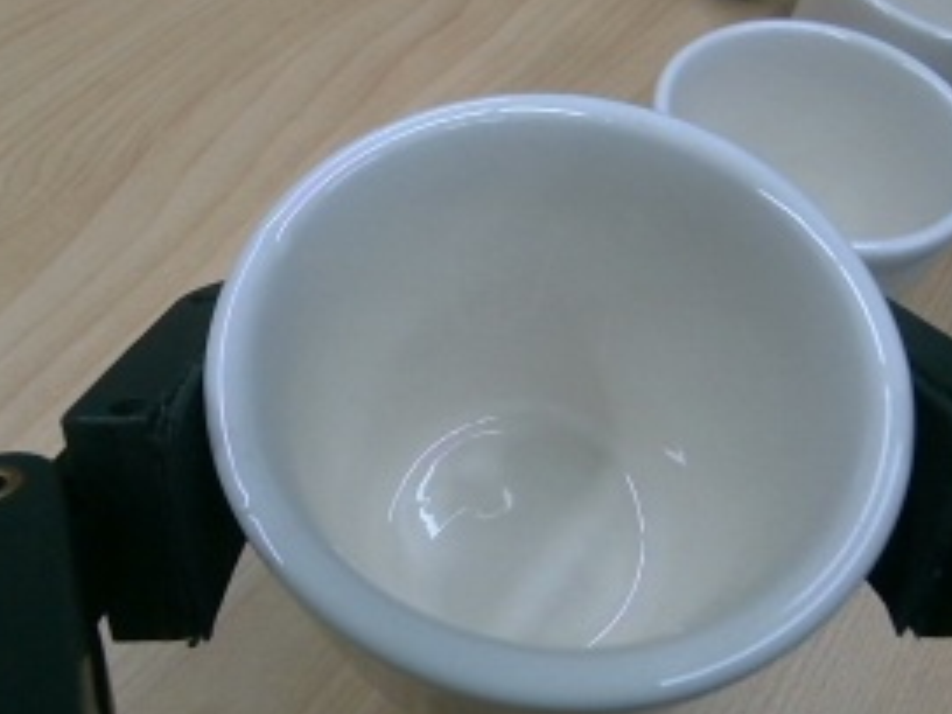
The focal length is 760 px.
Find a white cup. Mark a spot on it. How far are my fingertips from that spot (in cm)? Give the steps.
Where the fingertips would meet: at (513, 320), depth ≈ 10.8 cm
White cup: at (558, 397), depth ≈ 12.4 cm
Forward = object depth − fingertip depth = 12.4 − 10.8 = 1.6 cm
Right of the fingertips ≈ 0.8 cm
Down from the fingertips ≈ 1.2 cm
Total distance = √(forward² + right² + down²) = √(1.6² + 0.8² + 1.2²) = 2.2 cm
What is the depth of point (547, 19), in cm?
26.8
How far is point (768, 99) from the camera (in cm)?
16.5
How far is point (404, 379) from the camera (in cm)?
11.3
